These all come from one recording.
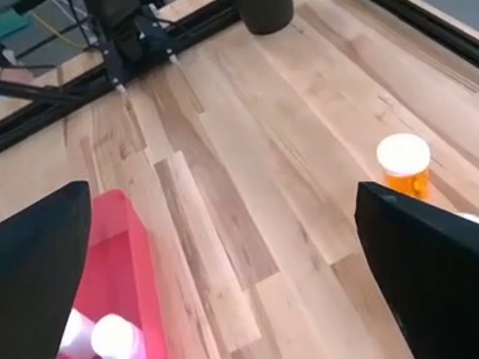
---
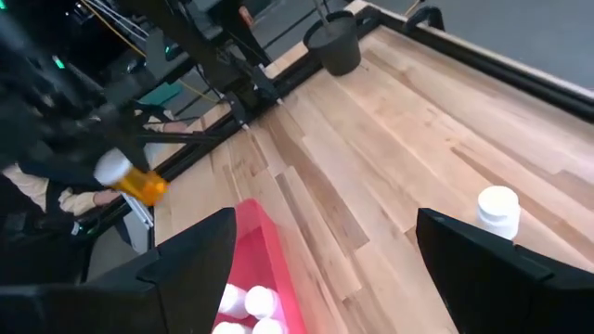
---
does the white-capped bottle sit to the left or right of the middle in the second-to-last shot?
left
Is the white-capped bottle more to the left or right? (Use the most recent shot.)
right
